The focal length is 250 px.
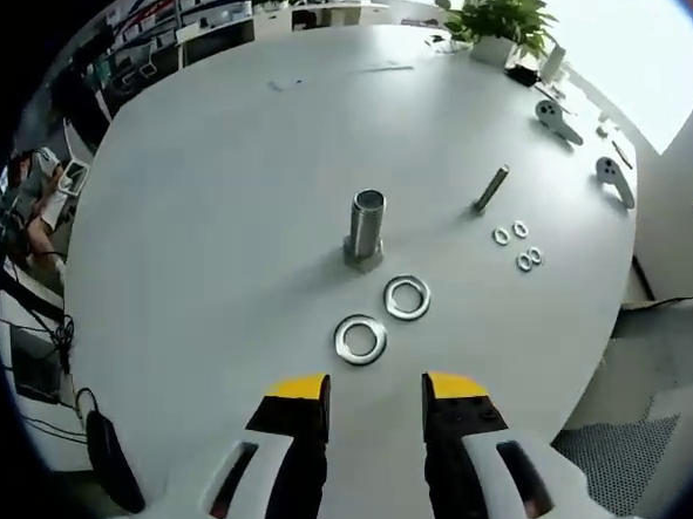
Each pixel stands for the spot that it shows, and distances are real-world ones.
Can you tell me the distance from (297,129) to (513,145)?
304mm

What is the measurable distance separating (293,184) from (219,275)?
10.7cm

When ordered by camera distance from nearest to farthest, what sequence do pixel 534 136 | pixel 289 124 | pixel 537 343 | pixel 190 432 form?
pixel 190 432
pixel 537 343
pixel 289 124
pixel 534 136

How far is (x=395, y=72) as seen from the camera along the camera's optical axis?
376 mm

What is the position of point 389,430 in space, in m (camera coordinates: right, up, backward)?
(0.026, -0.113, -0.134)

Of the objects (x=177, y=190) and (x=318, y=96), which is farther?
(x=318, y=96)

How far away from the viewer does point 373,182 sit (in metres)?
0.227

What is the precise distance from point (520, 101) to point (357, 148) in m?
0.486

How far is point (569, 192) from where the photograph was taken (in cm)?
24.5

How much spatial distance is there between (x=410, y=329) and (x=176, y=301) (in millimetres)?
190

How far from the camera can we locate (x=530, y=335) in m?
0.159

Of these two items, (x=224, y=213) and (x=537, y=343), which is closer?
(x=537, y=343)

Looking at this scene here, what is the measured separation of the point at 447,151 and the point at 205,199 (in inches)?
10.65

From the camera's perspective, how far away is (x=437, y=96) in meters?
0.331

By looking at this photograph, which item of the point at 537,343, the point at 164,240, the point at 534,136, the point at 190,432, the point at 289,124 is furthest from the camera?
the point at 534,136

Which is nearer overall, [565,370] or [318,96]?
[565,370]

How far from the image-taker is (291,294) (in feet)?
0.581

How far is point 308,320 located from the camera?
0.554ft

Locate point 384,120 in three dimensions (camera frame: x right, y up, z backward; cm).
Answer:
(4.4, 17.9, -28.0)

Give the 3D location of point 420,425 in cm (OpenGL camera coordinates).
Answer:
(4.7, -11.2, -13.4)

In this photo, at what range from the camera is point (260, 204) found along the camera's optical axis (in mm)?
215

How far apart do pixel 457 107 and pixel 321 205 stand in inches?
11.82

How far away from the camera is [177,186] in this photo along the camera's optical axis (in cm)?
23.1
